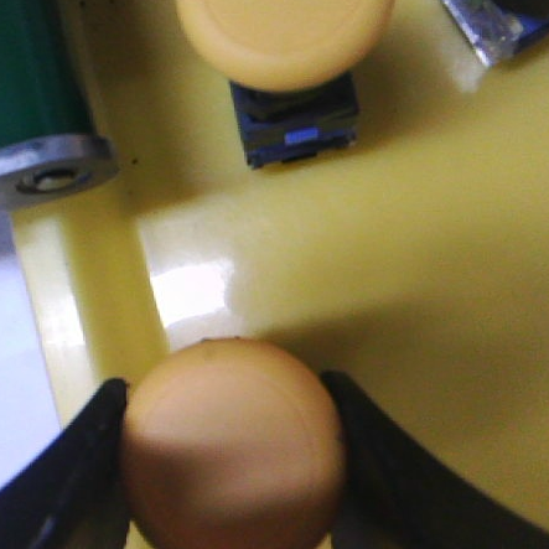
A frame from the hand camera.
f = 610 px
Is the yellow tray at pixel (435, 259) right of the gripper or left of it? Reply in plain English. Relative to the gripper, the yellow tray at pixel (435, 259) is on the right.
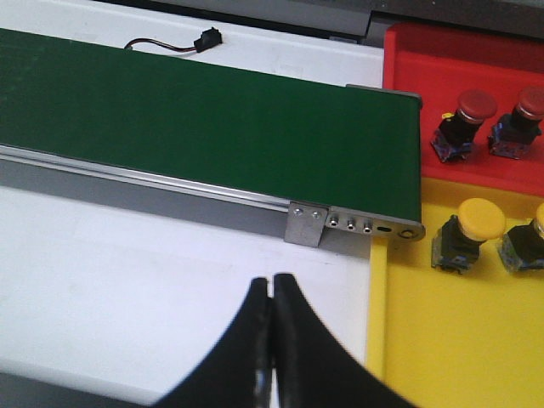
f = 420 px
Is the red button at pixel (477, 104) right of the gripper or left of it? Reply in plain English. Relative to the gripper, the red button at pixel (477, 104) is on the right.
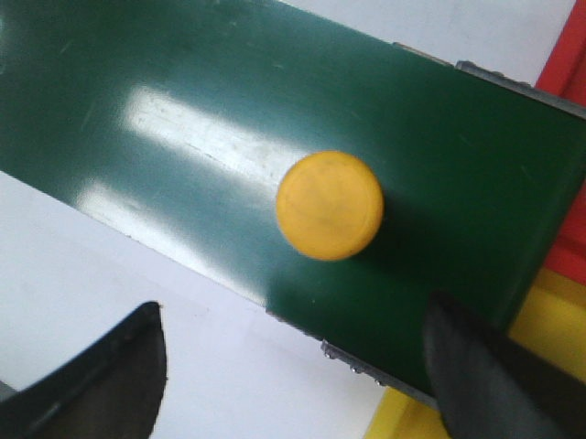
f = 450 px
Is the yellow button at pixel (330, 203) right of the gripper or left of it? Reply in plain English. Relative to the gripper, the yellow button at pixel (330, 203) is on the right.
